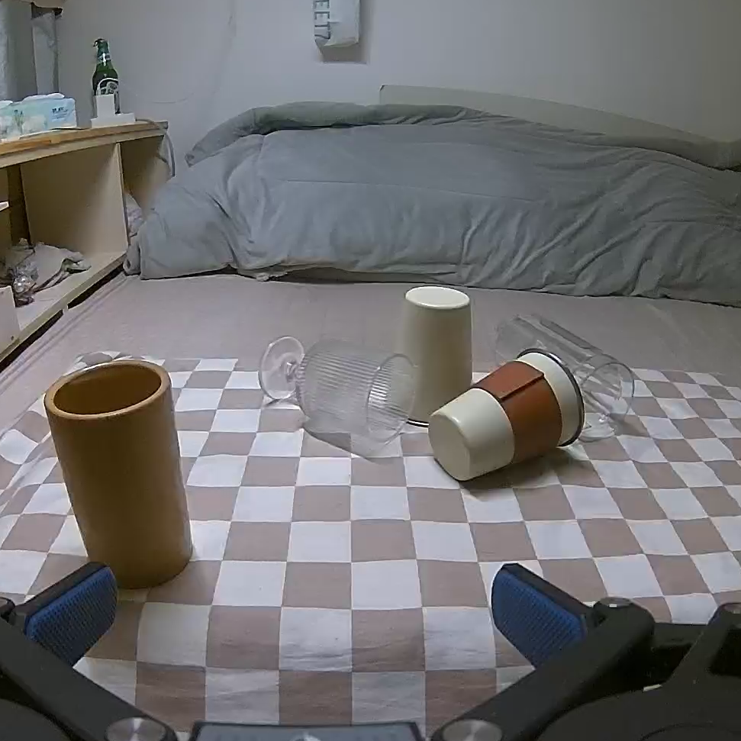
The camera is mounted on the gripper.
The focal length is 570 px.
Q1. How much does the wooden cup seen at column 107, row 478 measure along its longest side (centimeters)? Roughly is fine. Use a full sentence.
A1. The overall length of the wooden cup seen at column 107, row 478 works out to 13cm.

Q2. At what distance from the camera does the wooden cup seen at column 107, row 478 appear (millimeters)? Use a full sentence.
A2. Along the camera's viewing axis, the wooden cup seen at column 107, row 478 is 279mm out.

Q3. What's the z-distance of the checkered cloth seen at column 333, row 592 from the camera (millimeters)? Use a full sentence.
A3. The z-distance from the camera to the checkered cloth seen at column 333, row 592 is 316mm.

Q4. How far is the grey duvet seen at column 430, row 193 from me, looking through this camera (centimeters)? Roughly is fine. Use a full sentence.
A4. The grey duvet seen at column 430, row 193 appears at a camera distance of 104cm.

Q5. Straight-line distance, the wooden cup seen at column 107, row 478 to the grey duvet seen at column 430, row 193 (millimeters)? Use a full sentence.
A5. The Euclidean distance from the wooden cup seen at column 107, row 478 to the grey duvet seen at column 430, row 193 measures 971mm.

